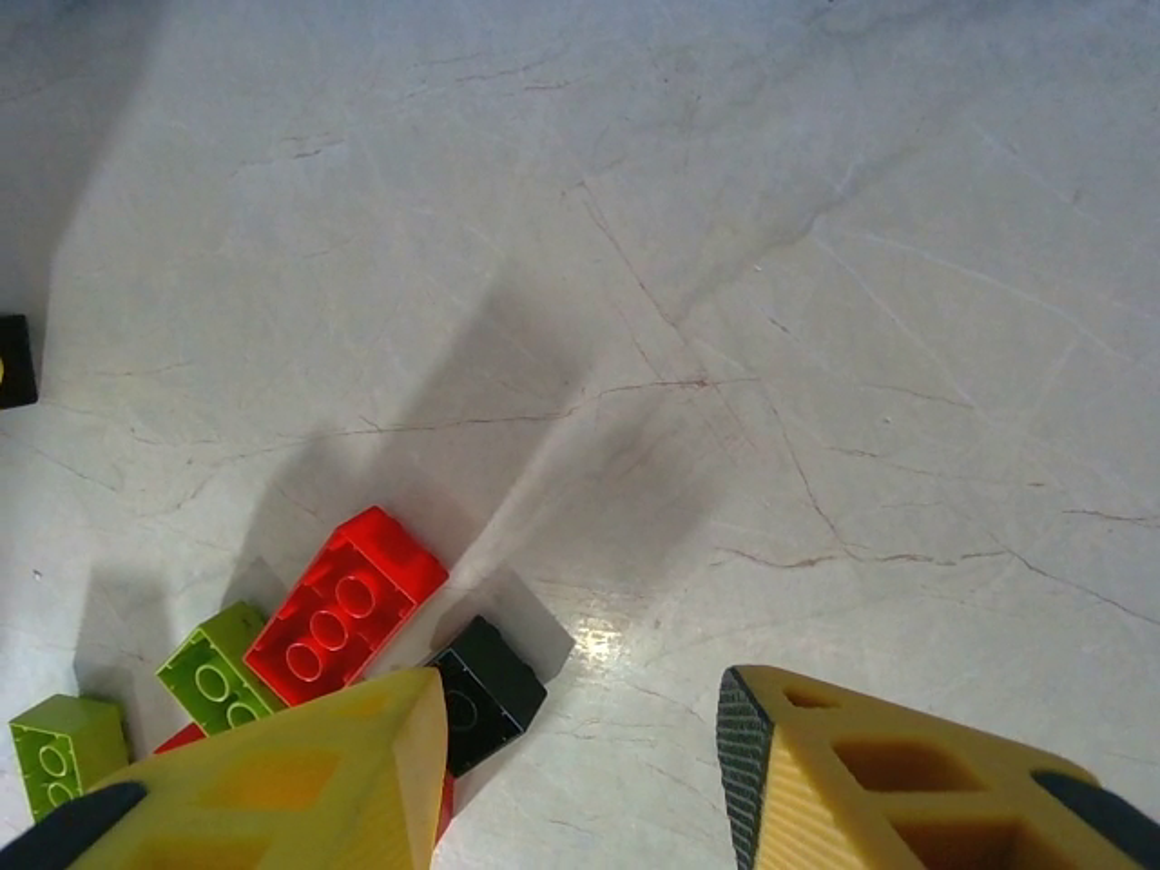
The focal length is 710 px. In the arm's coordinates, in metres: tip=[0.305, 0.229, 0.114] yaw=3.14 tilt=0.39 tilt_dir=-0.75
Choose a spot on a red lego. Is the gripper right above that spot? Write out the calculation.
Red lego: at (372, 575)
Spot straight below the gripper: (690, 496)
Offset right in the picture ≈ -0.087 m
Offset up in the picture ≈ -0.024 m
Picture right, in the arm's axes = (cos(yaw), sin(yaw)) = (cos(3.14), sin(3.14)) = (-1.000, 0.002)
Picture up, in the arm's axes = (-sin(yaw), cos(yaw)) = (-0.002, -1.000)
Move = offset right · picture right + offset up · picture up = -0.087 · (-1.000, 0.002) + (-0.024) · (-0.002, -1.000) = (0.087, 0.024) m
Target = tip + move = (0.305, 0.229) + (0.087, 0.024) = (0.392, 0.253) m
Length of the move = √(0.087² + 0.024²) = 0.090 m
Lined up (within 0.02 m)? 0.090 ≥ 0.02, so no
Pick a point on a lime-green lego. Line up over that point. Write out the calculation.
Lime-green lego: at (69, 738)
Spot straight below the gripper: (690, 496)
Offset right in the picture ≈ -0.221 m
Offset up in the picture ≈ -0.102 m
Picture right, in the arm's axes = (cos(yaw), sin(yaw)) = (cos(3.14), sin(3.14)) = (-1.000, 0.002)
Picture up, in the arm's axes = (-sin(yaw), cos(yaw)) = (-0.002, -1.000)
Move = offset right · picture right + offset up · picture up = -0.221 · (-1.000, 0.002) + (-0.102) · (-0.002, -1.000) = (0.221, 0.102) m
Target = tip + move = (0.305, 0.229) + (0.221, 0.102) = (0.526, 0.331) m
Length of the move = √(0.221² + 0.102²) = 0.243 m
Lined up already (within 0.02 m)? 0.243 ≥ 0.02, so no
